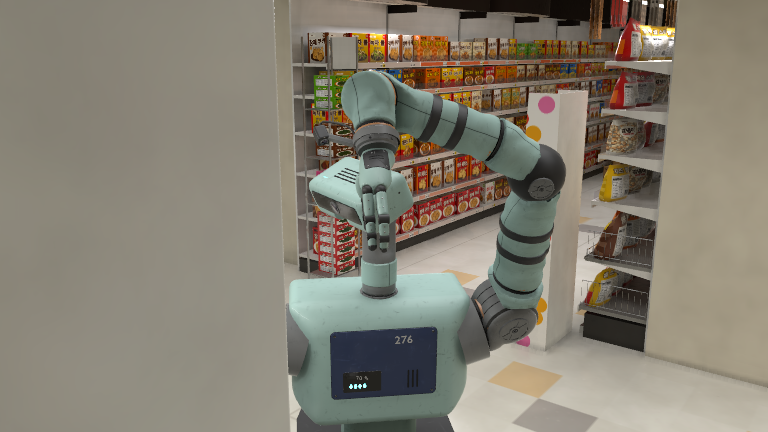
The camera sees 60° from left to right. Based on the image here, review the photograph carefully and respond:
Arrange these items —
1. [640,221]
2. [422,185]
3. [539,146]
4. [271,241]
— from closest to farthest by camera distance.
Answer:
[271,241], [539,146], [640,221], [422,185]

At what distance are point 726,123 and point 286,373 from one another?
3417mm

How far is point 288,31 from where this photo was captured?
5196 millimetres

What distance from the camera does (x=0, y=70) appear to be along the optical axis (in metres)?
0.406

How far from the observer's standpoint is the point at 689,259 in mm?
3685

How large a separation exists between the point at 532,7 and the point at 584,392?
4.645m

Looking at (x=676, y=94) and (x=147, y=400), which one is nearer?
(x=147, y=400)

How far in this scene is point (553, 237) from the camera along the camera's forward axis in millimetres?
3847

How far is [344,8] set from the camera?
546.9cm

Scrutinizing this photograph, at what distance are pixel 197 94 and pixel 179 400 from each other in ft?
0.819

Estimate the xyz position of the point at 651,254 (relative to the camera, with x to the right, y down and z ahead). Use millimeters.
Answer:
(1542, 222, 3852)

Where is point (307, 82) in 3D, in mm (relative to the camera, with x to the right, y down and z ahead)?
(-601, -1049, 5253)

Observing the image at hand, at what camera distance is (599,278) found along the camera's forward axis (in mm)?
4091

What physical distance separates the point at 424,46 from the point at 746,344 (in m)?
3.557

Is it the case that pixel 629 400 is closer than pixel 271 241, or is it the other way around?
pixel 271 241

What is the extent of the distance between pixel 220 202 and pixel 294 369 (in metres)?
0.665

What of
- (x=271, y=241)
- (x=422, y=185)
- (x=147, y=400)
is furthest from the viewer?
(x=422, y=185)

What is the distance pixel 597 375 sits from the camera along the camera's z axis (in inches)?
145.76

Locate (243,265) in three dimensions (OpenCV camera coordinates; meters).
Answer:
(-0.123, 0.043, 0.585)

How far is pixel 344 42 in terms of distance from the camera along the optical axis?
4750 millimetres

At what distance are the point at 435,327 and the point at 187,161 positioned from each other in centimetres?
73.2

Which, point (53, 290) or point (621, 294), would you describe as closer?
point (53, 290)

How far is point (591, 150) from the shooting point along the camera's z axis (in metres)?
9.635
